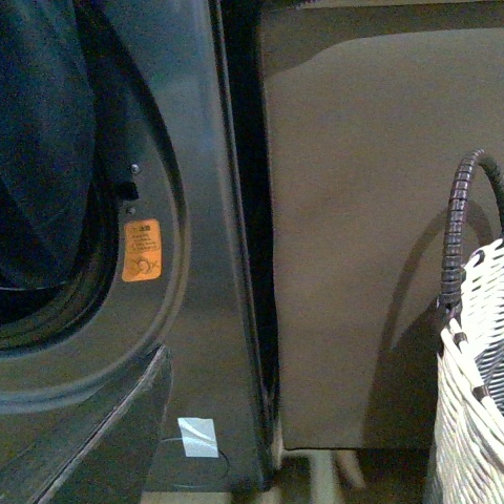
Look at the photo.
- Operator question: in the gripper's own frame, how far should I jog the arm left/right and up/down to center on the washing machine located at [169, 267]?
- Go 12.7 centimeters left and 12.8 centimeters down.
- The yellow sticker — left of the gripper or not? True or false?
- true
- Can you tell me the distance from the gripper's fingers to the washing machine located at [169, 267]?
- That's about 30.7 centimeters.
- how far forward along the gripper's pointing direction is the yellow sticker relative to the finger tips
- The yellow sticker is 24.9 centimeters ahead.
